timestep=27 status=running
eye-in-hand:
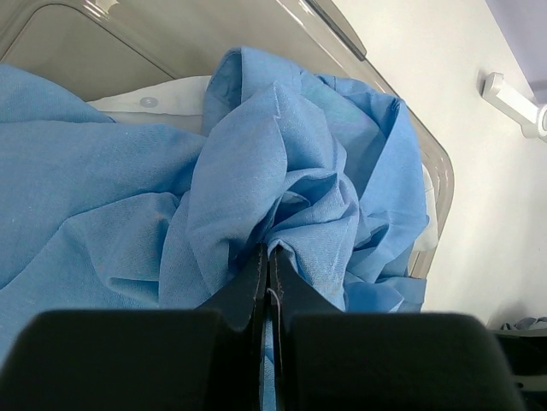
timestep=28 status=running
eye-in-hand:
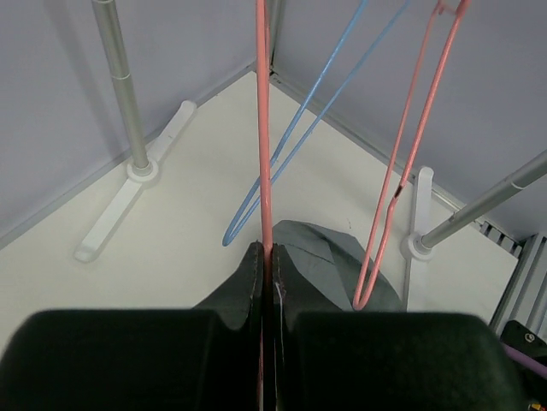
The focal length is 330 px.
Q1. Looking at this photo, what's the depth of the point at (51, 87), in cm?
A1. 45.0

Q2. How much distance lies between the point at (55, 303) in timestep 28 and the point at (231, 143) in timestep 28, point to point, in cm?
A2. 41.5

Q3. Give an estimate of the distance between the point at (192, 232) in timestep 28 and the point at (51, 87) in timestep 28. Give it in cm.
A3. 29.5

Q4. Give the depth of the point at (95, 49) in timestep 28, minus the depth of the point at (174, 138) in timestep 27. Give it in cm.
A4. 26.7

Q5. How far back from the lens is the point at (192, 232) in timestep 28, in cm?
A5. 58.9

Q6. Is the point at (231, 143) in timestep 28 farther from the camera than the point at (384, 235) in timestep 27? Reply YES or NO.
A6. YES

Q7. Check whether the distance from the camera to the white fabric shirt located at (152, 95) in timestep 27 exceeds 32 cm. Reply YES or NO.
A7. NO

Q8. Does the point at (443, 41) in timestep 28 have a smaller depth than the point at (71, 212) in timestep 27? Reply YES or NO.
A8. NO

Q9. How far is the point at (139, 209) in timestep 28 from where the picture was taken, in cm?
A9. 59.4

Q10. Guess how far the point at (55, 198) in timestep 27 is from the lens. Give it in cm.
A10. 18.0

